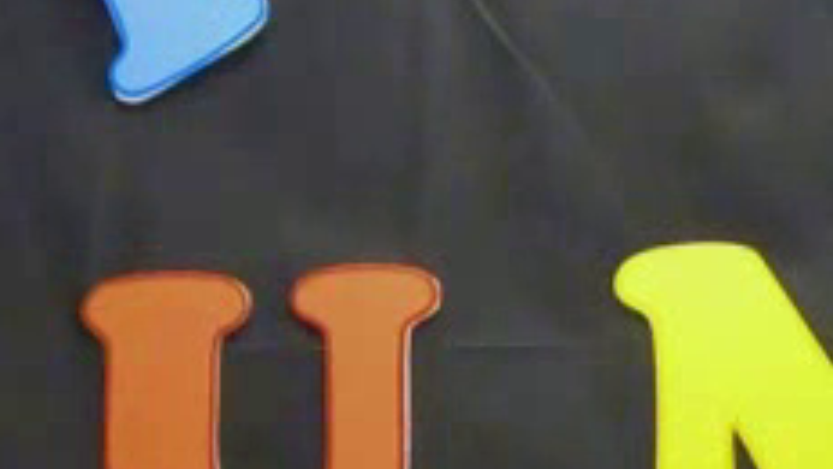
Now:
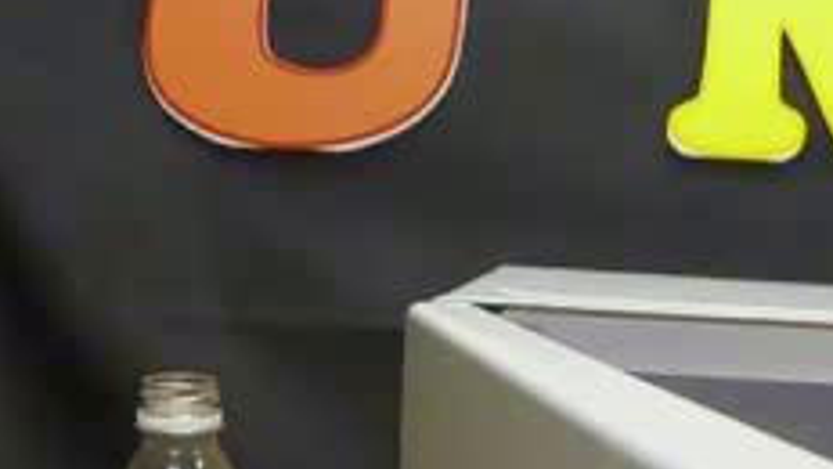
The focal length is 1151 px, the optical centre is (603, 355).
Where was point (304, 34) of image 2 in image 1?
out of view
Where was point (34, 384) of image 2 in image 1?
out of view
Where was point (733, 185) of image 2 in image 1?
out of view
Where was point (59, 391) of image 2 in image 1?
out of view
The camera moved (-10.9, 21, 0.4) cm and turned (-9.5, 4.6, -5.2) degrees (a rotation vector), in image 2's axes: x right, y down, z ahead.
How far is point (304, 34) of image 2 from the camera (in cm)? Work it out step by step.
In image 1: out of view, so can't triangulate
Depth by eye: about 84.1 cm
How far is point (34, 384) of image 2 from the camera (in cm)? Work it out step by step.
In image 1: out of view, so can't triangulate
Depth by eye: about 84.4 cm
